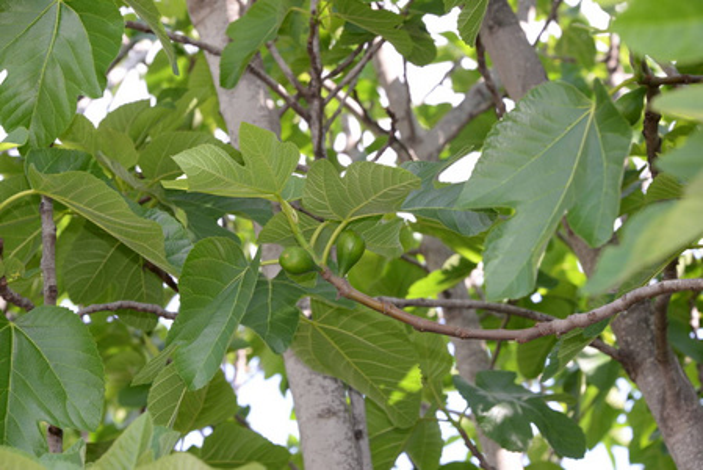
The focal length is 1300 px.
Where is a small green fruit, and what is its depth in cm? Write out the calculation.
Pixel: (349, 249)
Edges: (343, 274), (353, 231)
Apparent size = √((353 - 343)² + (274 - 231)²) = 44 px
True size ≈ 3.7 cm
Depth = focal length · true size / apparent size = 1300 · 3.7 / 44 = 109.3 cm
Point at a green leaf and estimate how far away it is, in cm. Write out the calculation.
Pixel: (548, 179)
Edges: (489, 298), (598, 83)
Apparent size = √((598 - 489)² + (298 - 83)²) = 241 px
True size ≈ 16.7 cm
Depth = focal length · true size / apparent size = 1300 · 16.7 / 241 = 90.1 cm
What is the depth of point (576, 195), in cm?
89.2
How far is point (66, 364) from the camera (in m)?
1.133
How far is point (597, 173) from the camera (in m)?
0.893
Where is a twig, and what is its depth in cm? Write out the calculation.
Pixel: (49, 290)
Edges: (46, 196), (55, 453)
Apparent size = √((55 - 46)² + (453 - 196)²) = 257 px
True size ≈ 24.0 cm
Depth = focal length · true size / apparent size = 1300 · 24.0 / 257 = 121.4 cm
